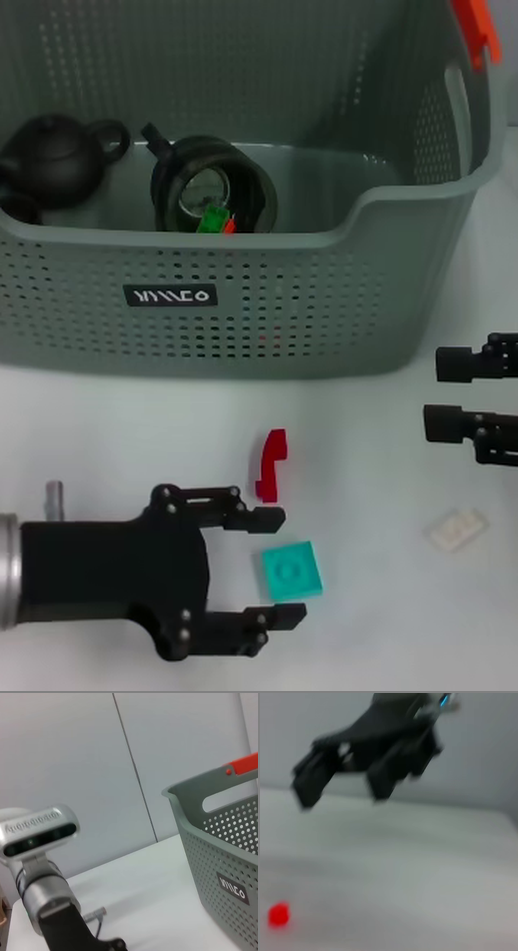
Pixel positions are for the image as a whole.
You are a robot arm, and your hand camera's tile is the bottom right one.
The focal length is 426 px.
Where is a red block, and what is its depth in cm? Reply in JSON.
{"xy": [278, 914], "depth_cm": 37.1}
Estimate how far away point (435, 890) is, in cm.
45.9
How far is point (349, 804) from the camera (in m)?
0.77
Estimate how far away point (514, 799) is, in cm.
79.1
